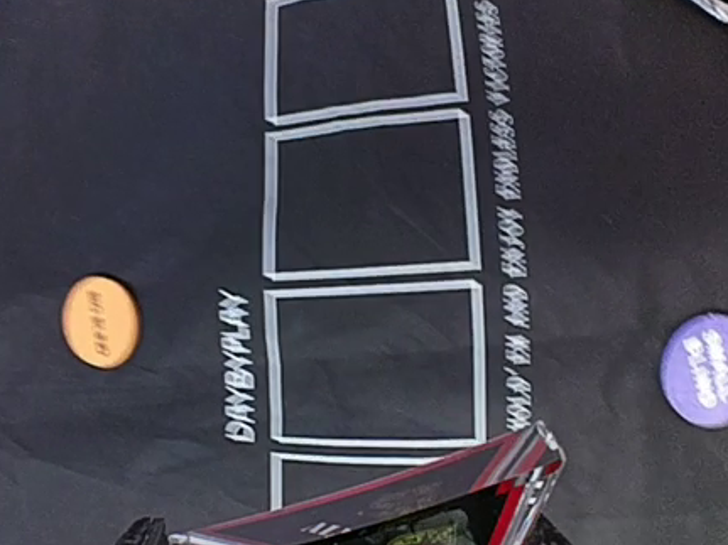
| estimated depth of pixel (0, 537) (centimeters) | 30.3 |
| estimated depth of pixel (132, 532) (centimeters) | 8.5 |
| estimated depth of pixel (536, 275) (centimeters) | 23.8 |
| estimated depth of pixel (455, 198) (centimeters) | 25.0 |
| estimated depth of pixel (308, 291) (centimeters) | 26.3 |
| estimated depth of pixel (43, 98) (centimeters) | 31.9 |
